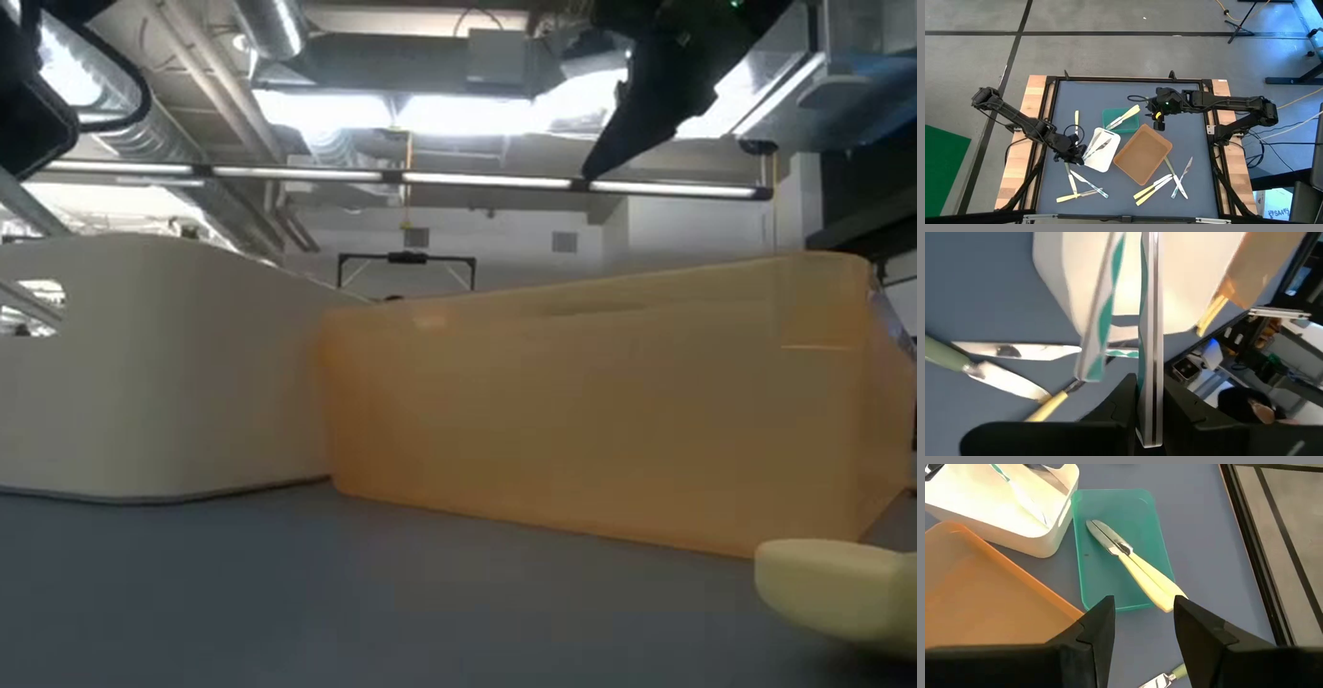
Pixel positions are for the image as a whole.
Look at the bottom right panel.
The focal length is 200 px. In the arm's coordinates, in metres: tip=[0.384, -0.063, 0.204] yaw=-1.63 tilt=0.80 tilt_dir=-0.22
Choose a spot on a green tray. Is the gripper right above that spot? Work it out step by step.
Green tray: pixel (1102, 576)
Going straight down, the gripper lands at: (1107, 644)
Gap right in the picture: about -0.011 m
Gap up in the picture: about 0.107 m
Picture right, in the arm's axes = (cos(yaw), sin(yaw)) = (cos(-1.63), sin(-1.63)) = (-0.059, -0.998)
Picture up, in the arm's axes = (-sin(yaw), cos(yaw)) = (0.998, -0.059)
Move = gap right * picture right + gap up * picture up = -0.011 * (-0.059, -0.998) + 0.107 * (0.998, -0.059) = (0.107, 0.005) m
Goal = tip + move = (0.384, -0.063) + (0.107, 0.005) = (0.491, -0.058) m
Length of the move = sqrt(0.107^2 + 0.005^2) = 0.107 m
Lined up (within 0.02 m)? 0.107 >= 0.02, so no
